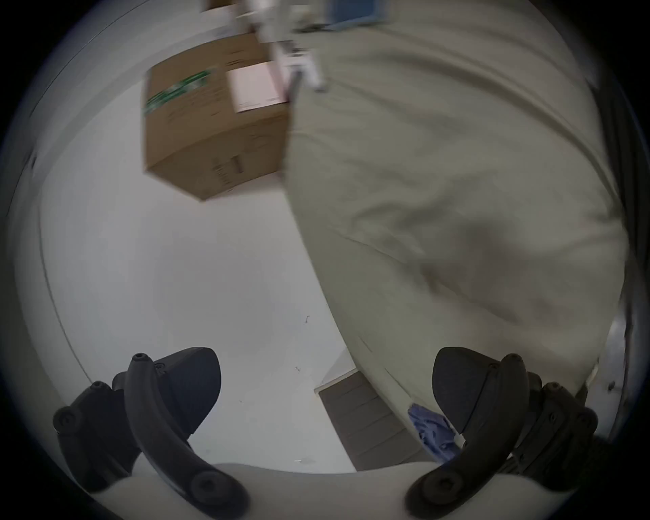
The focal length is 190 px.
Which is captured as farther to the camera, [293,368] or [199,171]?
[293,368]

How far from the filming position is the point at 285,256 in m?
1.130

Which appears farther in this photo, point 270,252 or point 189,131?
point 270,252

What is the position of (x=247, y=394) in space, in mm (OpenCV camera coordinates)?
(-584, 1019, 1155)

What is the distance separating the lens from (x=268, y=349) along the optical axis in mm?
1168

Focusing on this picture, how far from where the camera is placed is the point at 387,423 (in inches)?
30.24

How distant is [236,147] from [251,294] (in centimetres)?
81.2

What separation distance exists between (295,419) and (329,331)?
0.968 metres

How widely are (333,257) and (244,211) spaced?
69.2 centimetres

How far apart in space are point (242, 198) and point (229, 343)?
911mm

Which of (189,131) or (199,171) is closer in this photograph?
(189,131)

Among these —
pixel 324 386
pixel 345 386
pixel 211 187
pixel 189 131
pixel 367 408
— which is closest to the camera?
pixel 189 131

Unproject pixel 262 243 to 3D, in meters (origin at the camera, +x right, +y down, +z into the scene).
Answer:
(-0.359, -0.097, 1.076)

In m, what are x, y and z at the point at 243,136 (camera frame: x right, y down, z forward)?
(-0.280, -0.429, 0.537)

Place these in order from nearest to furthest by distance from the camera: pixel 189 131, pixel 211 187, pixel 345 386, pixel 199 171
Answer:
1. pixel 189 131
2. pixel 199 171
3. pixel 211 187
4. pixel 345 386

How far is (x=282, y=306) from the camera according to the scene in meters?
1.164

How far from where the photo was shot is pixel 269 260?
1.101m

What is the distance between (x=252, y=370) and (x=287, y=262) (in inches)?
32.22

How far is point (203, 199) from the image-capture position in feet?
3.013

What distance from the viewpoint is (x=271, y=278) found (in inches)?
44.05

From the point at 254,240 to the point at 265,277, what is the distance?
0.227m

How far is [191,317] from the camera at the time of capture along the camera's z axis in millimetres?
978

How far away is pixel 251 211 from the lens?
40.49 inches
